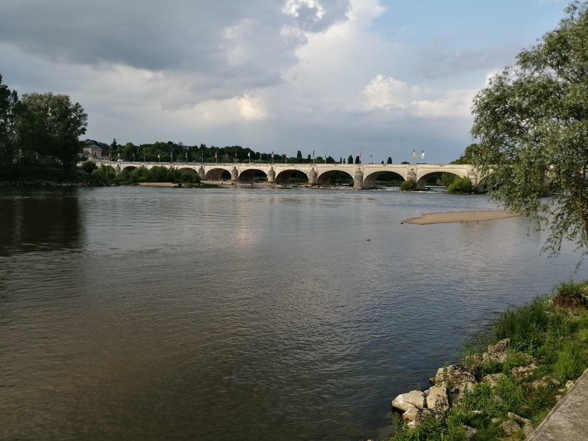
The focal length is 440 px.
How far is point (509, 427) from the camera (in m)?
7.188
